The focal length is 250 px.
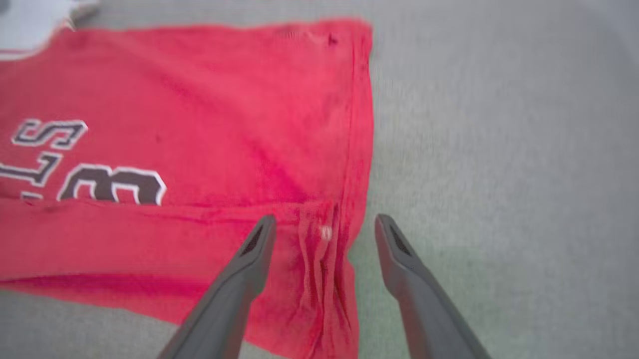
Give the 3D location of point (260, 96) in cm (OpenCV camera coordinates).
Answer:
(-4.5, -6.4, 19.4)

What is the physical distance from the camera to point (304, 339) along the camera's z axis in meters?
0.138

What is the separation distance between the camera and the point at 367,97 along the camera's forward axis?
0.193 metres

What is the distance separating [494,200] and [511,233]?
0.078 feet

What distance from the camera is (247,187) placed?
17.0 centimetres

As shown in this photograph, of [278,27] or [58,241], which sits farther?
[278,27]

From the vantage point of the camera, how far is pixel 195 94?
0.639 ft

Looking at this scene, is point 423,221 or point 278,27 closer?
point 423,221

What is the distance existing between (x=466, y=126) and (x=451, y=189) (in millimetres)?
54

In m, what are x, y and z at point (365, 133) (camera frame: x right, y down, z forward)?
(0.035, -0.033, 0.182)

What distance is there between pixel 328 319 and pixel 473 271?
0.095 meters

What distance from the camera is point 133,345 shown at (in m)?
0.154

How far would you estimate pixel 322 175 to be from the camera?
0.170 metres

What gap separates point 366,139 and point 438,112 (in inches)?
2.48

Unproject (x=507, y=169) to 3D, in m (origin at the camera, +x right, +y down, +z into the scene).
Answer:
(0.137, -0.007, 0.174)

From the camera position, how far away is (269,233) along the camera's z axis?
0.309 feet

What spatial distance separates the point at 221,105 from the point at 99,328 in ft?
0.579

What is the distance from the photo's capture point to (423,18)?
0.229 metres

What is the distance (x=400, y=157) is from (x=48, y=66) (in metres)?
0.333

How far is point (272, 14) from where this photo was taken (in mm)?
232
